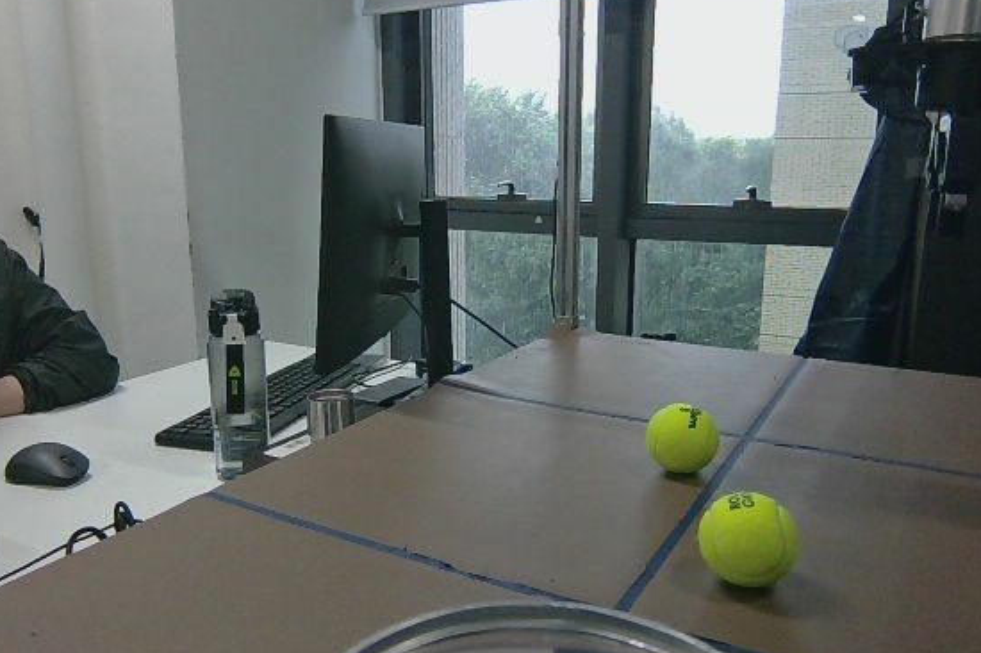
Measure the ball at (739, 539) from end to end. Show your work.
Physical size ≈ 6.8 cm
Opposite edges: (698, 539), (798, 539)
Apparent size = 798 - 698 = 100 px
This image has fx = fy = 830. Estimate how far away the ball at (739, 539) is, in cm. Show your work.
Depth = focal length × physical size / apparent size = 830 × 6.8 / 100 = 56.4 cm
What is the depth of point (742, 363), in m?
1.212
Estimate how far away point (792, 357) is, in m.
1.236
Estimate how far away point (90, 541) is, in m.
0.763
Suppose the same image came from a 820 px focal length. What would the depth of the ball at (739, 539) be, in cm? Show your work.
Depth = focal length × physical size / apparent size = 820 × 6.8 / 100 = 55.8 cm
